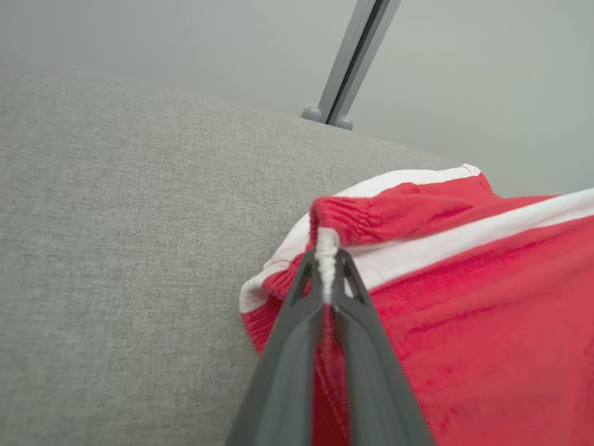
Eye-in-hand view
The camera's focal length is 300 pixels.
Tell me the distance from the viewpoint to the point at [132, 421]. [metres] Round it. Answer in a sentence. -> The estimated depth of the point at [132, 421] from the camera is 0.10 m.
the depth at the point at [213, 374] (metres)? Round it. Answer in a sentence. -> By my estimate, the point at [213, 374] is 0.12 m from the camera.
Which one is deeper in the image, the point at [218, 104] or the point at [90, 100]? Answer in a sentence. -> Of the point at [90, 100] and the point at [218, 104], the more distant from the viewpoint is the point at [218, 104].
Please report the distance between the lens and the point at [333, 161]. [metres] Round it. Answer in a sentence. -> The photo places the point at [333, 161] at a depth of 0.26 m.
